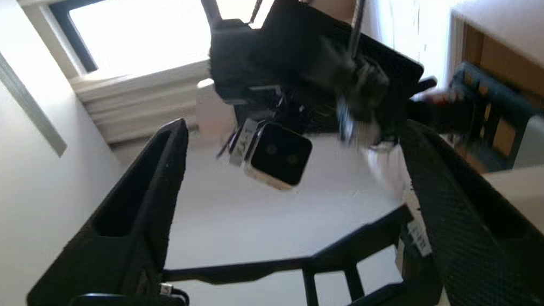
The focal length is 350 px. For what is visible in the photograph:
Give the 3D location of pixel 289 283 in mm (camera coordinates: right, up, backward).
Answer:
(93, -689, -1859)

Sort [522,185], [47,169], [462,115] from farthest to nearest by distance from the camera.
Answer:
1. [47,169]
2. [462,115]
3. [522,185]

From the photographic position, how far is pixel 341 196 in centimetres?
225.6

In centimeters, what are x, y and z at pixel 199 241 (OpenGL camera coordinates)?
(-45.3, -55.5, -219.3)

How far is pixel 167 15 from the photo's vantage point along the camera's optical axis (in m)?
2.499

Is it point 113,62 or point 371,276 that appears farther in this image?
point 113,62

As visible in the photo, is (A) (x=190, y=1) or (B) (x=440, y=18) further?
(A) (x=190, y=1)

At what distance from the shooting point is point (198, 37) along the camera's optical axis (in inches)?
102.26

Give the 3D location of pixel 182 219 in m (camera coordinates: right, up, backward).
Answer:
(-0.616, -0.455, -2.391)

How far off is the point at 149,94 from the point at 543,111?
8.403ft

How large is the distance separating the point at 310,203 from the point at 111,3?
1.980 metres

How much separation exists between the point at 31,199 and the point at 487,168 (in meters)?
2.233

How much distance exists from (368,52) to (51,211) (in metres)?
2.390

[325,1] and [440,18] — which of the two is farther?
[325,1]

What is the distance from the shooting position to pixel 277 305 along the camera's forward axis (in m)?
1.780

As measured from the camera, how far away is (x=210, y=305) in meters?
1.851

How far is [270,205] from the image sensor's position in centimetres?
231.3

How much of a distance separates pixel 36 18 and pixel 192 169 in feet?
4.949

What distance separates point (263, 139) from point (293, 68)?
59 millimetres

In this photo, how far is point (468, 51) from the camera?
1218mm

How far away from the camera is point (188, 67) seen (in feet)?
8.222

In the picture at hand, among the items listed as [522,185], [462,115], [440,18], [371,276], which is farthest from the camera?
[371,276]

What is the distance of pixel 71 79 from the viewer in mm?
2587
